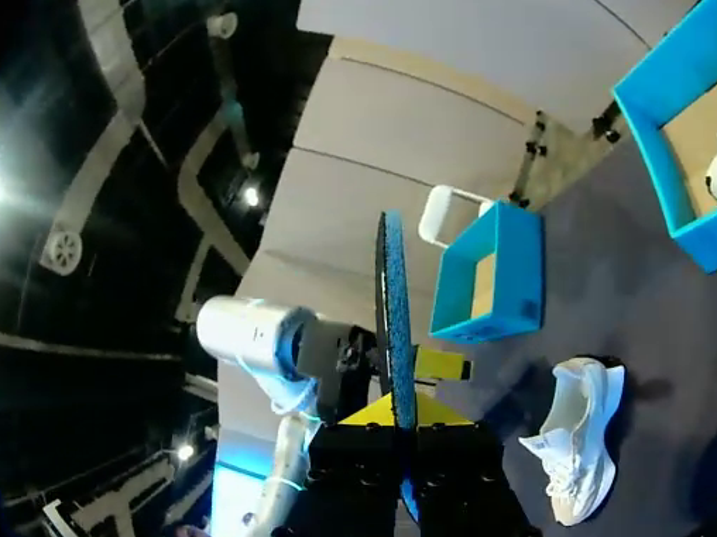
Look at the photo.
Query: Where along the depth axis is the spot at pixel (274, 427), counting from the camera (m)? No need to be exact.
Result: 1.84
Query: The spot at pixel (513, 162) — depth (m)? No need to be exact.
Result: 2.10
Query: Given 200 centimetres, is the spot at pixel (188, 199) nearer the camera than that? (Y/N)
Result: N.
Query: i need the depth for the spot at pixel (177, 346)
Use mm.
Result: 4897
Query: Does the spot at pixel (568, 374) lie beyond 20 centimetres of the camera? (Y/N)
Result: Y.
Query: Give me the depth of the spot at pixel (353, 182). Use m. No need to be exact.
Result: 2.16
